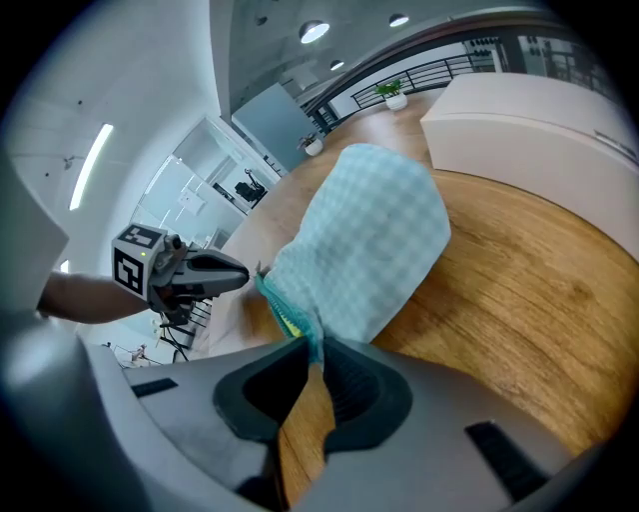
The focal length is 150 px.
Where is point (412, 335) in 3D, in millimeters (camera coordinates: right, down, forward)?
(57, 44, 78)

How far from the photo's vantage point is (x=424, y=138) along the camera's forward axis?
162mm

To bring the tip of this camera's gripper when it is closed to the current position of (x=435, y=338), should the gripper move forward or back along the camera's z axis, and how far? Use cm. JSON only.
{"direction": "back", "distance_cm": 3.8}

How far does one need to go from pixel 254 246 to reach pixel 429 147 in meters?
0.35

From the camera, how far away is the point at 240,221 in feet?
9.05

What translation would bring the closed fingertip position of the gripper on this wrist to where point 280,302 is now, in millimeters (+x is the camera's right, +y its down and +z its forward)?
(-33, -13, 43)

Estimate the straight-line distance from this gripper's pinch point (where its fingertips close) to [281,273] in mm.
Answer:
81

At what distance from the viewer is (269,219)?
1.208ft

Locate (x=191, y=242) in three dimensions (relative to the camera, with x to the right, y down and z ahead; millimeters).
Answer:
(-2127, -339, 2061)

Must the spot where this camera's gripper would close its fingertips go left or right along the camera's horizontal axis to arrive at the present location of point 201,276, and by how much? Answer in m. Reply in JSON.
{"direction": "left", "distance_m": 0.150}

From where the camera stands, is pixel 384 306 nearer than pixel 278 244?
Yes

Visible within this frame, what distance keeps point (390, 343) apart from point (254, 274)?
0.24m

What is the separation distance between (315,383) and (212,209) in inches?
127.34

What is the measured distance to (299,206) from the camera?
0.29 meters

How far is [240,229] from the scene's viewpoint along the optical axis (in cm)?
57.1

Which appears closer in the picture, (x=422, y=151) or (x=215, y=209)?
(x=422, y=151)

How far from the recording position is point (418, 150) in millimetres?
157

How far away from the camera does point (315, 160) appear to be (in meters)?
0.43

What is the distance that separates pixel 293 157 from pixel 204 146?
4569 mm

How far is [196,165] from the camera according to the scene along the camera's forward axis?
3.13 m

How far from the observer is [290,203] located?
0.33m

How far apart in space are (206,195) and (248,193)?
8.412 feet

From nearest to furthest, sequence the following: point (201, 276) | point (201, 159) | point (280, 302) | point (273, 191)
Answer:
point (280, 302) → point (201, 276) → point (273, 191) → point (201, 159)

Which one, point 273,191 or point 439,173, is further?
point 273,191

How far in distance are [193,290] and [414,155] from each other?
0.35 m

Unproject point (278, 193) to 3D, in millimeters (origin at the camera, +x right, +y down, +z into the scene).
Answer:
(-138, -232, 471)

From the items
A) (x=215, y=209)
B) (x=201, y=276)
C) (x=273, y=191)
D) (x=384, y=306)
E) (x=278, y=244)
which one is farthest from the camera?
(x=215, y=209)
